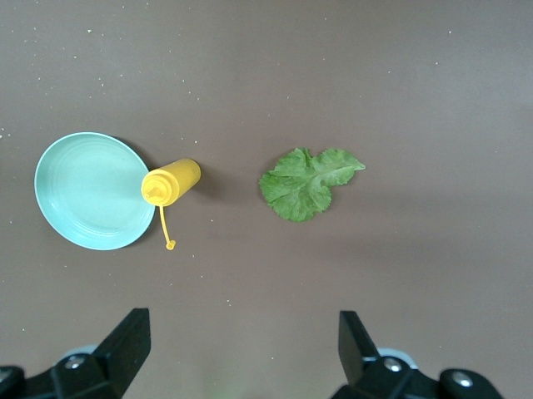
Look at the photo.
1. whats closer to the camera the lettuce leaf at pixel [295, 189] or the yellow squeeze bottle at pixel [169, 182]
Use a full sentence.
Of the lettuce leaf at pixel [295, 189] and the yellow squeeze bottle at pixel [169, 182], the one in front from the camera's view is the yellow squeeze bottle.
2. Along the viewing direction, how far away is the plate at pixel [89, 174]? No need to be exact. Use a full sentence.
The plate at pixel [89, 174] sits 535mm from the camera.
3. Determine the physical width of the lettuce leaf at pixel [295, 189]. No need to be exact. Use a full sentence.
For the lettuce leaf at pixel [295, 189], the width is 144mm.
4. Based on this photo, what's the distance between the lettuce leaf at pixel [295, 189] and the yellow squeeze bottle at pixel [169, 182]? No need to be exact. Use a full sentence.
The lettuce leaf at pixel [295, 189] and the yellow squeeze bottle at pixel [169, 182] sit about 218mm from each other.
